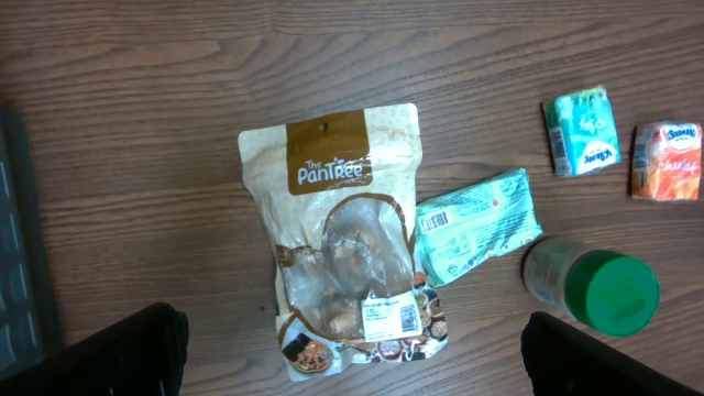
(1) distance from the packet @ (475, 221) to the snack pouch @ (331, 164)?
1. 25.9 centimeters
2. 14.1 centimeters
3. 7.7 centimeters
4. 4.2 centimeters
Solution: 2
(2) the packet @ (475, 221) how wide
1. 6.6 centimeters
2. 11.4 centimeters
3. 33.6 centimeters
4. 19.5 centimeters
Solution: 1
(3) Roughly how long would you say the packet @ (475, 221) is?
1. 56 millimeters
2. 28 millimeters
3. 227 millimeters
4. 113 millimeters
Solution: 4
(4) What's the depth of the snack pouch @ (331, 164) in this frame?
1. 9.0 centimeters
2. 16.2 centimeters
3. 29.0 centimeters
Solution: 3
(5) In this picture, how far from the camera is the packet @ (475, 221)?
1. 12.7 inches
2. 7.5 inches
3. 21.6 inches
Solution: 1
